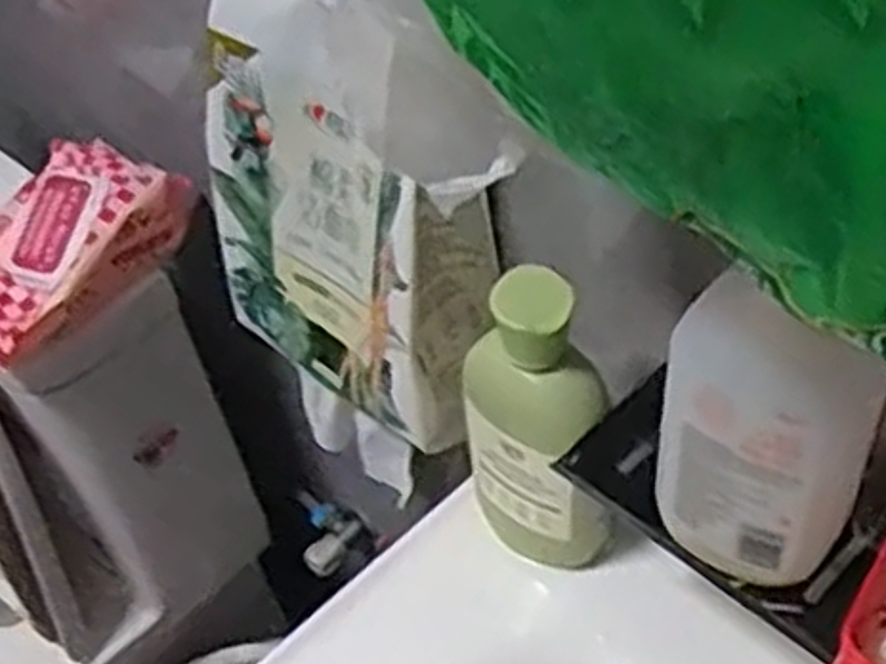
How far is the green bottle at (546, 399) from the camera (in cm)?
66.1
